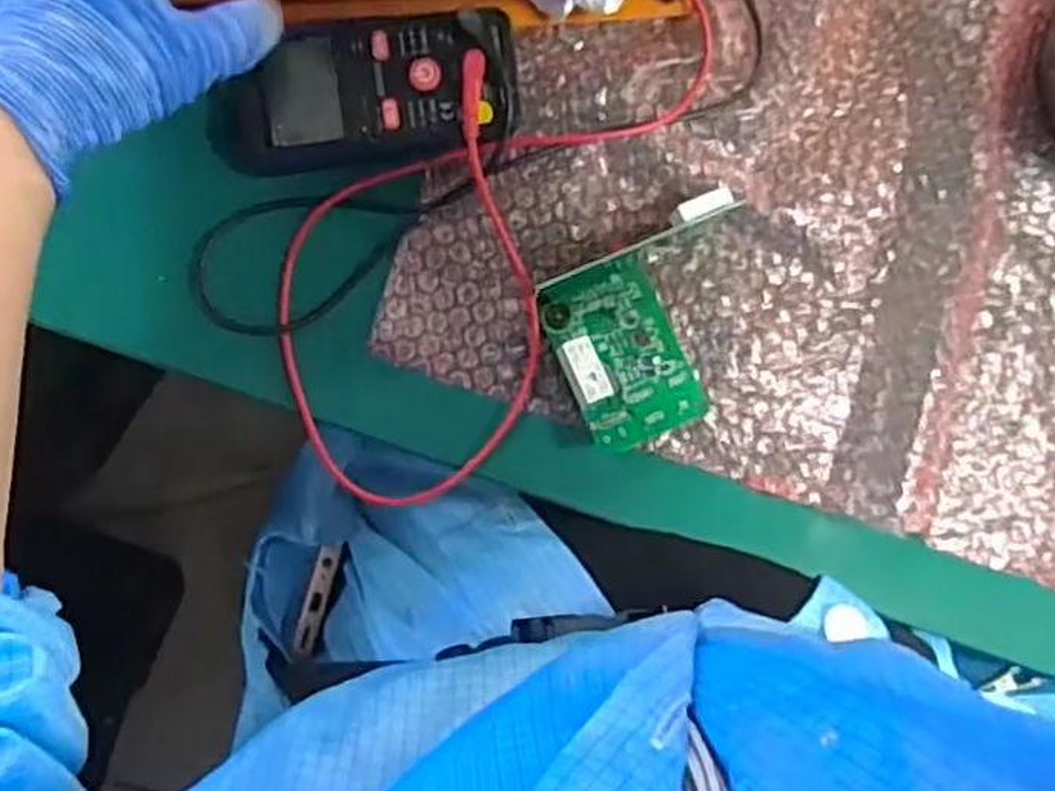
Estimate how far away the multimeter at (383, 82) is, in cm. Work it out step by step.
Endpoints: (209, 108), (517, 80)
Physical size ~ 13.9 cm
Apparent size = sqrt((517 - 209)**2 + (108 - 80)**2) = 309 px
Focal length ~ 920 px
Depth = focal length * physical size / apparent size = 920 * 13.9 / 309 = 41.4 cm
